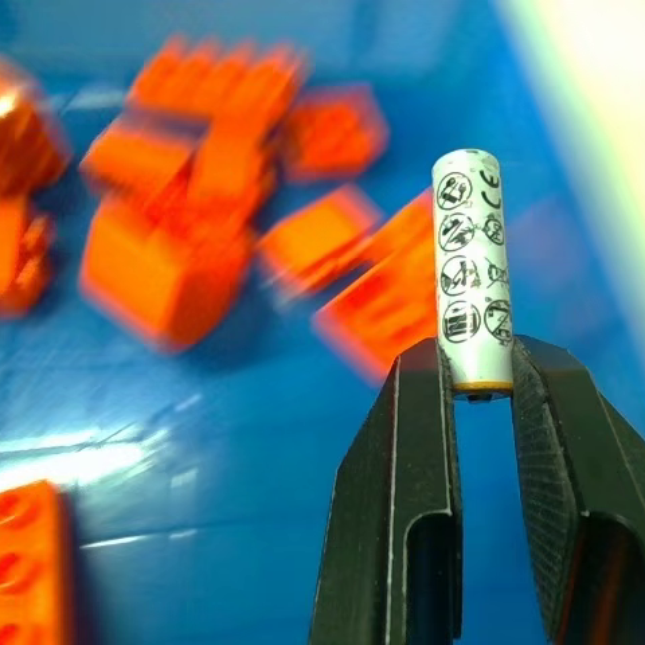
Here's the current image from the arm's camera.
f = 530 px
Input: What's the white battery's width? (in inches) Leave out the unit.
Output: 0.5
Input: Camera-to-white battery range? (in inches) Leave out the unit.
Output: 3.9
